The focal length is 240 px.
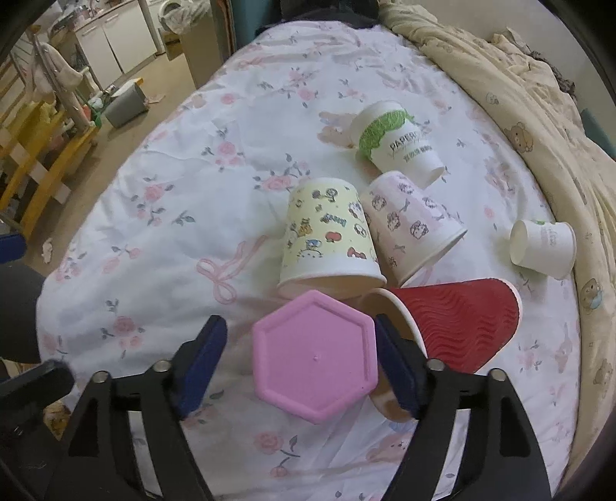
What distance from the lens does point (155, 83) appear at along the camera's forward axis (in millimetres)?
1152

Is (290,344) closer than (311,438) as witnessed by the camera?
Yes

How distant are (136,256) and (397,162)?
246mm

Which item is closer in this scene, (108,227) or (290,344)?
(290,344)

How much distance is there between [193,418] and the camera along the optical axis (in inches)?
5.36

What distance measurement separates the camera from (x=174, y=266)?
0.179 meters

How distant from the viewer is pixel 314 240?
0.132 metres

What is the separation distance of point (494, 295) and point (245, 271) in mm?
191

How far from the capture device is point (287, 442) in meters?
0.137

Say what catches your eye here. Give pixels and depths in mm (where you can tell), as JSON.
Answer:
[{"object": "yellow cartoon paper cup", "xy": [327, 239], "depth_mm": 130}, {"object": "pink printed cup", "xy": [412, 227], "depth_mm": 142}, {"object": "pink hexagonal cup", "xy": [314, 357], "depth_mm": 82}, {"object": "red ribbed cup", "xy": [458, 324], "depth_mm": 104}, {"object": "small white cup", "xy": [543, 243]}, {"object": "bed", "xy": [162, 200], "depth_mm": 201}]

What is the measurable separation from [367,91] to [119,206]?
1.163 ft

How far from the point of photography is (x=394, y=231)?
0.151m

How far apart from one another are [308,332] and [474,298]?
11.4 centimetres

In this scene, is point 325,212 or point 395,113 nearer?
point 325,212

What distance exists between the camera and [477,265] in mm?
193

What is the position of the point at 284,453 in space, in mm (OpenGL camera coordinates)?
(-11, -148, -132)

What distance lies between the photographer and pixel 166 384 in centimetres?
6.5

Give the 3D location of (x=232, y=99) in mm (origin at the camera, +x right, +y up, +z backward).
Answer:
(-85, 202, -249)
